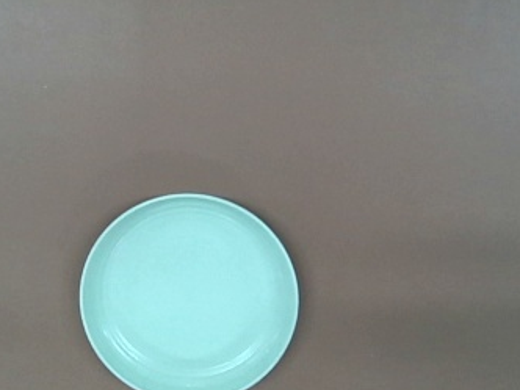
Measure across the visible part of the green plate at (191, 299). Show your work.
Actual size ≈ 19.7 cm
Edges: (81, 288), (297, 309)
Size in the image = √((297 - 81)² + (309 - 288)²) = 217 px
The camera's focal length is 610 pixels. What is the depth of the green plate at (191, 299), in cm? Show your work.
Depth = focal length · actual size / size in the image = 610 · 19.7 / 217 = 55.4 cm
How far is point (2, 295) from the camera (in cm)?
58.0
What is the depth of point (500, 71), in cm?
52.5
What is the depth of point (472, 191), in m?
0.543
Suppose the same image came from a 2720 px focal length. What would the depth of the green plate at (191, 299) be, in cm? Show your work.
Depth = focal length · actual size / size in the image = 2720 · 19.7 / 217 = 246.9 cm
